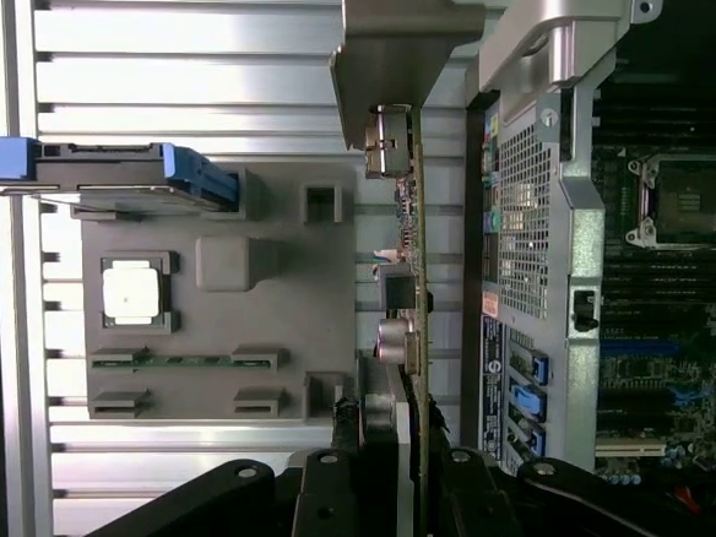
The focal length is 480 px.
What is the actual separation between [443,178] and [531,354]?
174 mm

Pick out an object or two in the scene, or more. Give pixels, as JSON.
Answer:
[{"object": "silvery bracket", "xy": [402, 37]}]

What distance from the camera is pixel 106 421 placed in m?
0.40

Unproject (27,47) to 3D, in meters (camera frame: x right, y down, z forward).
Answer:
(-0.263, -0.176, 0.387)

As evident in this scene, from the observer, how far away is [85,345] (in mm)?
396

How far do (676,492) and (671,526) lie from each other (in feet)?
1.21

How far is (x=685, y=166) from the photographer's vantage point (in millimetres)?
375

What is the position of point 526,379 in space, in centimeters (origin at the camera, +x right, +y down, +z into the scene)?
(11.8, 7.8, 33.4)

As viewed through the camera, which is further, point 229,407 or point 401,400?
point 229,407

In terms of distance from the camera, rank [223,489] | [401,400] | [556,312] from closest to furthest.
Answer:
1. [223,489]
2. [401,400]
3. [556,312]

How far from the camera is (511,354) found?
14.68 inches

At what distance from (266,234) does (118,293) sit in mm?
123

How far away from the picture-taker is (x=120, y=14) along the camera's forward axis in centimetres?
38.6

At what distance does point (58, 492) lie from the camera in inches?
16.03

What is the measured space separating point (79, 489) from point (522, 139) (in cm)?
44.4

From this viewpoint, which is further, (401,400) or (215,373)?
(215,373)

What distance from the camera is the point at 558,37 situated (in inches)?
9.15

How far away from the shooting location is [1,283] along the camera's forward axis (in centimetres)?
39.2
